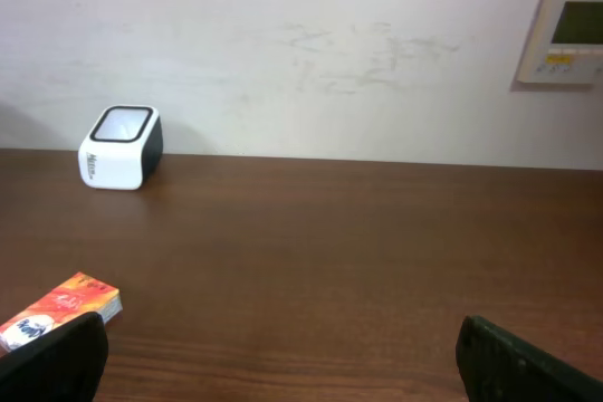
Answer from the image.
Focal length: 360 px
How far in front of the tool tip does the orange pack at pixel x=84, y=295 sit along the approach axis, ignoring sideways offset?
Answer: 6.5 inches
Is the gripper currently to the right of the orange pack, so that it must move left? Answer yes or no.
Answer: yes
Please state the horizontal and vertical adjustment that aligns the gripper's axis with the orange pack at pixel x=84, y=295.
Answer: left: 6.4 inches, down: 4.9 inches
